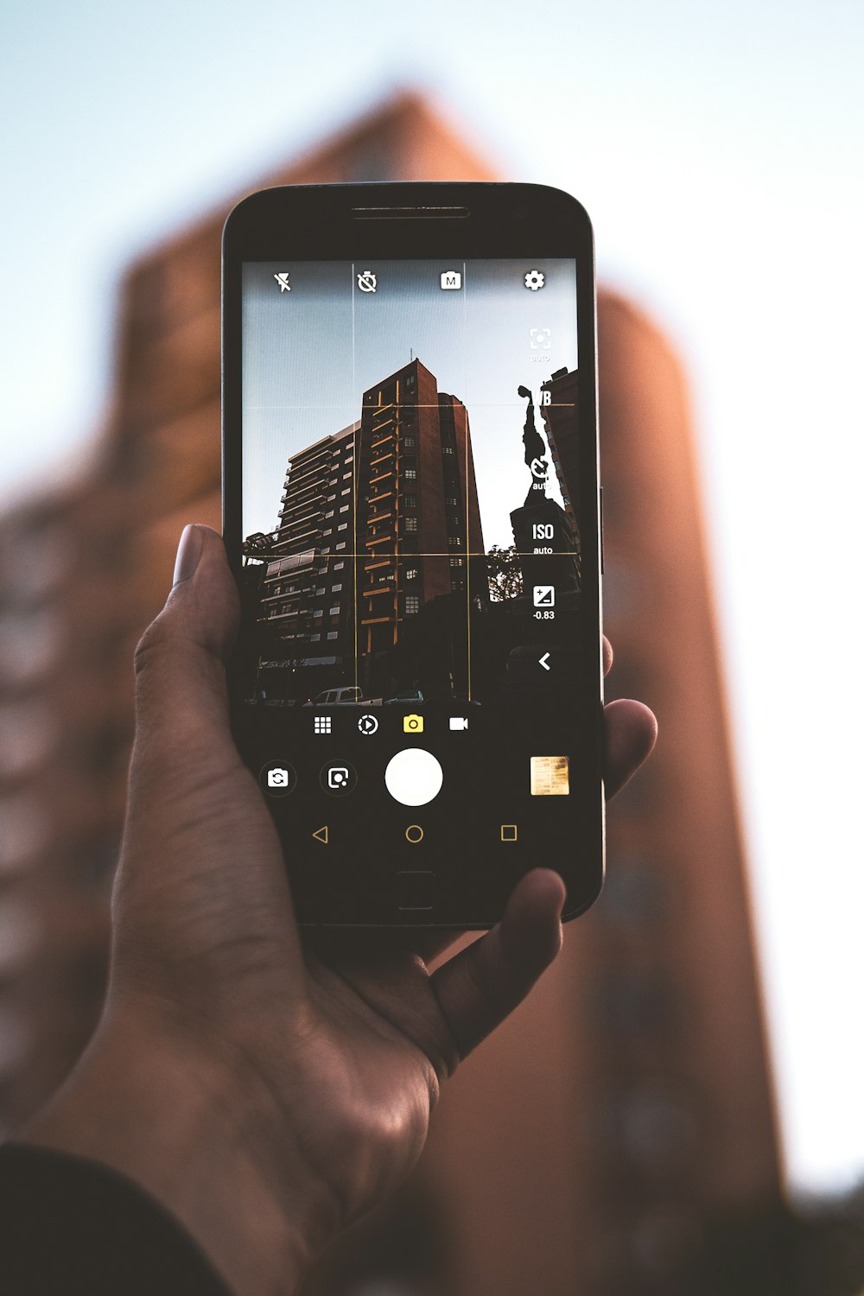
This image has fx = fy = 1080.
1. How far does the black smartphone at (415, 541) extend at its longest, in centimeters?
about 15.0 centimeters
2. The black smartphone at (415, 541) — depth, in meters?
about 0.220 meters
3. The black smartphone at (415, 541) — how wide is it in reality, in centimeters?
about 7.5 centimeters
